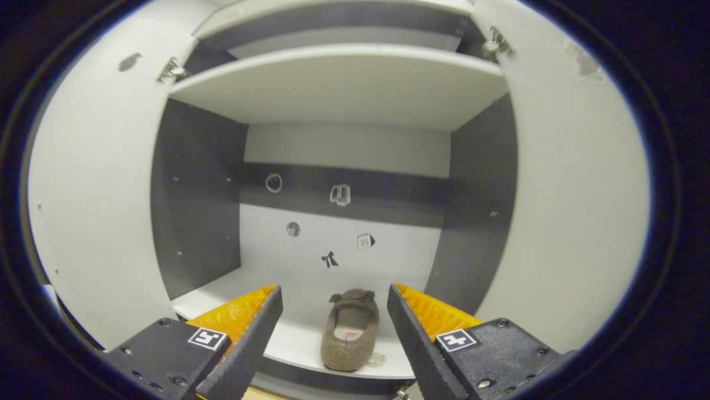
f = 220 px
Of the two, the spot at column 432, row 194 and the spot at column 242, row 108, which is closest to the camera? The spot at column 242, row 108.
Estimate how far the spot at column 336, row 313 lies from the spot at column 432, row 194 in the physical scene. 0.325m.
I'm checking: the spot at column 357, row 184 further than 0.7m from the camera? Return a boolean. False
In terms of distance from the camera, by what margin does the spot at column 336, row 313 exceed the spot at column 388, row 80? 0.059m.
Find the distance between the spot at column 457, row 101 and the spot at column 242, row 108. 0.385m.
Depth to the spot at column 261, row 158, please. 0.492m.
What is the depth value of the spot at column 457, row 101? 0.247m.
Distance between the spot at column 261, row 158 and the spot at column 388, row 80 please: 0.392m.
